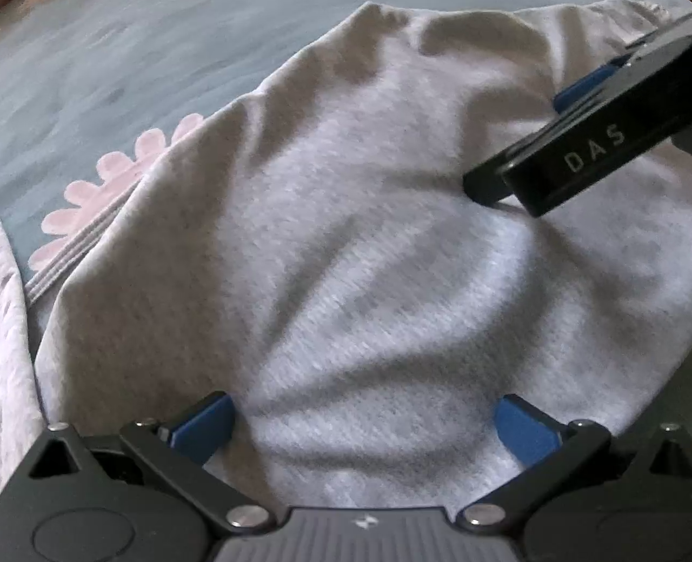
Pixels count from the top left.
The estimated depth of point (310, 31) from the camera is 22.5 cm.
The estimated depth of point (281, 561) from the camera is 4.8 cm.
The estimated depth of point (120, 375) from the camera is 13.2 cm.
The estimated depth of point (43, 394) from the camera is 12.6 cm.
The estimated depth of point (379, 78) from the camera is 19.4 cm.
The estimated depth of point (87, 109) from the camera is 20.5 cm.
